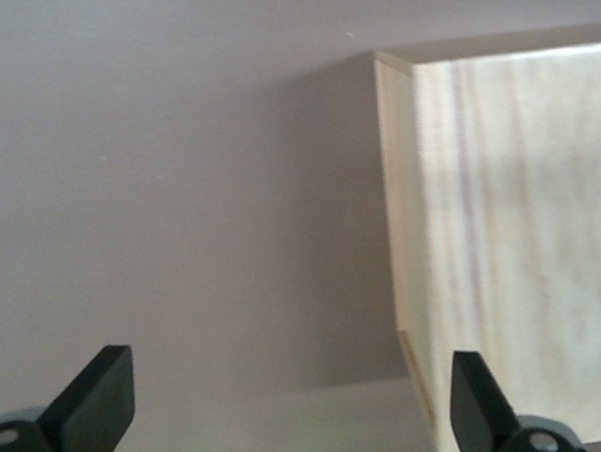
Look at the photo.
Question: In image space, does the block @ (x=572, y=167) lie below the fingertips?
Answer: nope

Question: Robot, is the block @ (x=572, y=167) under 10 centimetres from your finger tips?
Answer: nope

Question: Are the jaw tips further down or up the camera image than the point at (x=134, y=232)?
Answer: down

